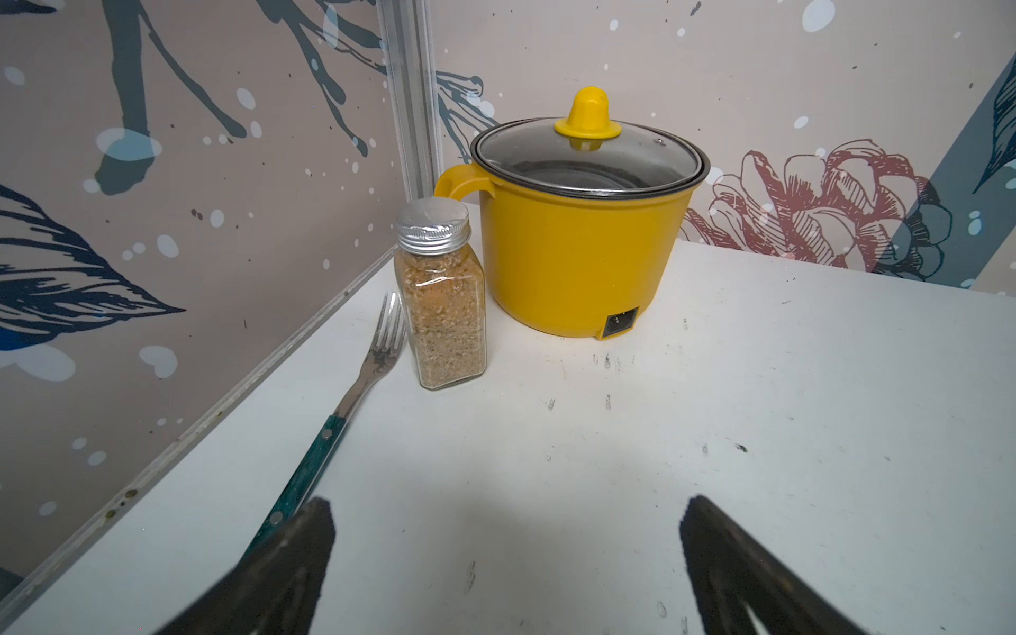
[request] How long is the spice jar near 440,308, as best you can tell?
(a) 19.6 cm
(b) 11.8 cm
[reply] (b) 11.8 cm
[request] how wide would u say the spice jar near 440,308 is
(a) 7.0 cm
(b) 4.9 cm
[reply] (b) 4.9 cm
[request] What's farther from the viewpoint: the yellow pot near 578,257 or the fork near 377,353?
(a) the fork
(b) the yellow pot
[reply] (a) the fork
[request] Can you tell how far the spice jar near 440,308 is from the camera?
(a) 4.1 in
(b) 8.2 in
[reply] (b) 8.2 in
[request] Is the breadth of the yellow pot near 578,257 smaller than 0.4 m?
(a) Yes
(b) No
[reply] (a) Yes
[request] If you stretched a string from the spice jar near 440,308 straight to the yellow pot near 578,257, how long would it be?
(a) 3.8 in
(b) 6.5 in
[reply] (a) 3.8 in
